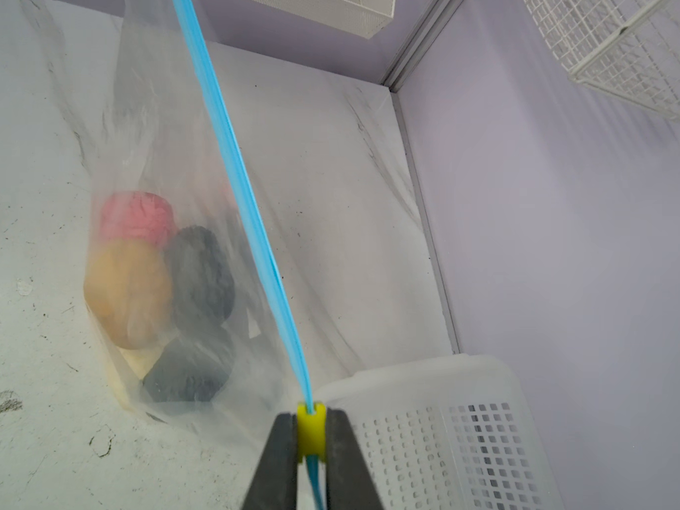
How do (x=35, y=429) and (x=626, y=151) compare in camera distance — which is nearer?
(x=35, y=429)

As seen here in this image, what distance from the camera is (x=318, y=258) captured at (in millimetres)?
472

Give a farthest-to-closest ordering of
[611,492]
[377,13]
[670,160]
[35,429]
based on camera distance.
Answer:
[377,13] > [611,492] > [670,160] > [35,429]

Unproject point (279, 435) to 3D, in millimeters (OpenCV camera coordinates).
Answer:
(-15, 41, 82)

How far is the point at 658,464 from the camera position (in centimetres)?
33.8

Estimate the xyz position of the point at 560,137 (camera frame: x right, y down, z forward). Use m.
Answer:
(0.263, -0.135, 0.426)

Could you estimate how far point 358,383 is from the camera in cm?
32.1

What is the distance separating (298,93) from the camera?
1.882ft

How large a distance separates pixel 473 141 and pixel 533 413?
36.3cm

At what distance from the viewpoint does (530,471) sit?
38.8 centimetres

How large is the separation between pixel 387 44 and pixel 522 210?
1.336 ft

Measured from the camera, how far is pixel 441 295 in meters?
0.561

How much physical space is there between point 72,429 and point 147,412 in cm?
6.3

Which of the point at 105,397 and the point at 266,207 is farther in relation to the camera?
the point at 266,207

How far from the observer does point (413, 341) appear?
0.492m

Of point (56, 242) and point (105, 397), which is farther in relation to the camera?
point (56, 242)

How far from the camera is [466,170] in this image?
549 mm

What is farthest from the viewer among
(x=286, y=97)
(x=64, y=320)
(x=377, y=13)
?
(x=286, y=97)

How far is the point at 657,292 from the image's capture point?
341 millimetres

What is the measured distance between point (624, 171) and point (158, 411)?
1.716 feet

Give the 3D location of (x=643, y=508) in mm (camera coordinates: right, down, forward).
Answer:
(274, 216, 345)

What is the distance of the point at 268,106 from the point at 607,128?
1.458 feet

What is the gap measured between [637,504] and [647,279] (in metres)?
0.195
